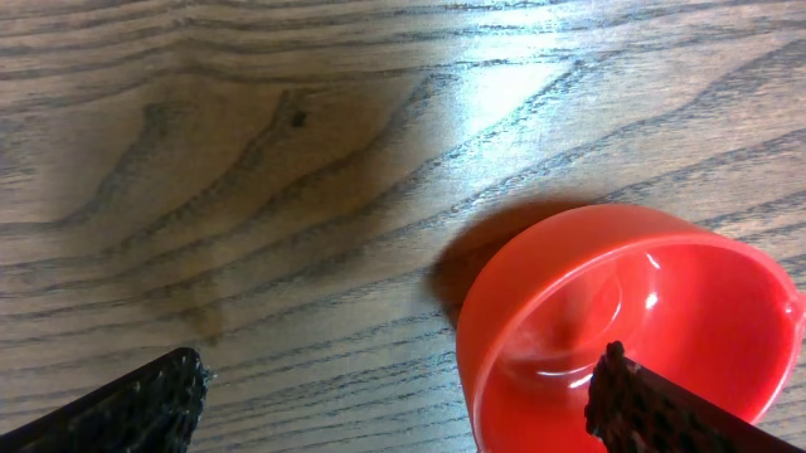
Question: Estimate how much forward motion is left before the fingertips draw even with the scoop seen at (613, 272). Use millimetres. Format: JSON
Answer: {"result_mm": 13}

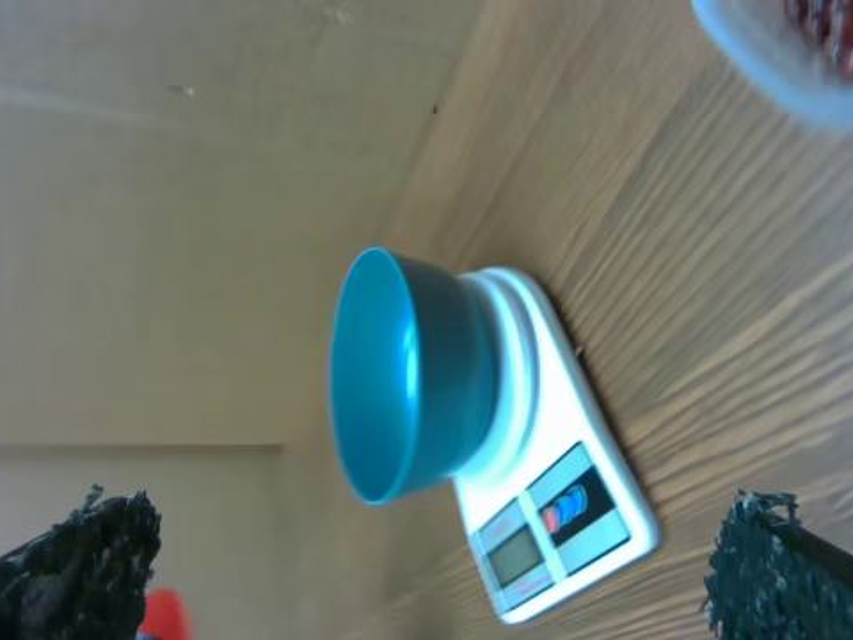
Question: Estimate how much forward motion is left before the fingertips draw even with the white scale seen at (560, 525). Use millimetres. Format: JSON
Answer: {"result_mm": 180}

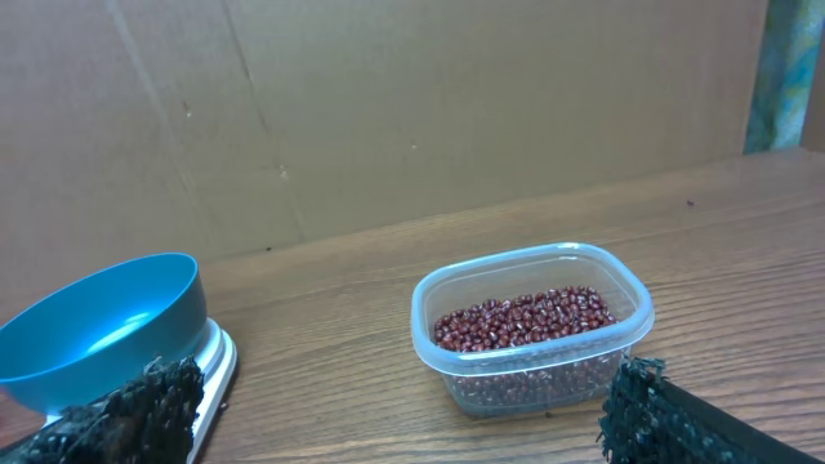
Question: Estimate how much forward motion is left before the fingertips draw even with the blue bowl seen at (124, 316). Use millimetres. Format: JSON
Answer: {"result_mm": 273}

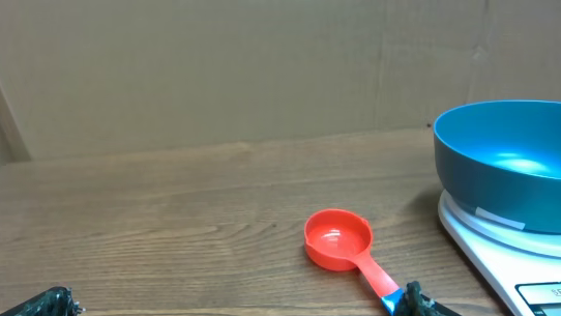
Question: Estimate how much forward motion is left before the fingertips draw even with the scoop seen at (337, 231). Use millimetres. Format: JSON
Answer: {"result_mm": 220}

